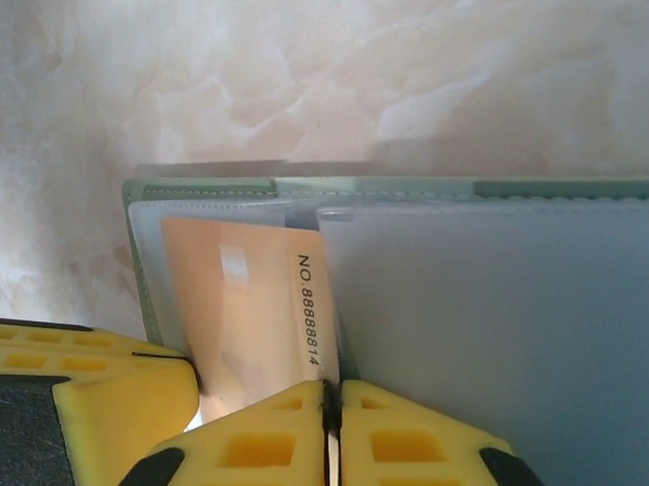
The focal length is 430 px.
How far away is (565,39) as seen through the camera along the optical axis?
6.2 centimetres

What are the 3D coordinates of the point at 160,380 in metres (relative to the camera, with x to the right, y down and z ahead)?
(-0.042, 0.035, 0.109)

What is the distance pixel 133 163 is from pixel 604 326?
127mm

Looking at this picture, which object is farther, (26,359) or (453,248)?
(26,359)

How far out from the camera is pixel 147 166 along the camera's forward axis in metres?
0.127

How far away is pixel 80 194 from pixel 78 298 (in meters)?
0.045

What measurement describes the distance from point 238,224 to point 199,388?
0.059m

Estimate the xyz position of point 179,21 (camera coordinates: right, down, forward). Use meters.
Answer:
(-0.037, -0.056, 0.107)

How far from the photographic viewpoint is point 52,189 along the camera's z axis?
0.539ft

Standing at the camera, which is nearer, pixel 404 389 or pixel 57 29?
pixel 404 389

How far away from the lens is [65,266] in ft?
0.562

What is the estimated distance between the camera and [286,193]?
99 mm

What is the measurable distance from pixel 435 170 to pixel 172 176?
0.252 feet

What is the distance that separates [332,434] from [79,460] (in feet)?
0.173

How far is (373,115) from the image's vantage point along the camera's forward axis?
0.082m

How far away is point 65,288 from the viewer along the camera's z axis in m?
0.175

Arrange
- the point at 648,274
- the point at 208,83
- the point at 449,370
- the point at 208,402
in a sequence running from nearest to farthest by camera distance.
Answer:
the point at 648,274 → the point at 449,370 → the point at 208,83 → the point at 208,402

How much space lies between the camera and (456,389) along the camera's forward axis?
0.267ft

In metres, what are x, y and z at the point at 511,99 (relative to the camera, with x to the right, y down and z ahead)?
(0.030, -0.023, 0.068)

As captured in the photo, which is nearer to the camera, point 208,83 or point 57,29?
point 208,83

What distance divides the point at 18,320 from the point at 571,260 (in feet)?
0.474

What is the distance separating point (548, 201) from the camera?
67 mm

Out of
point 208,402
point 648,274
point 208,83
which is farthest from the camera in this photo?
point 208,402
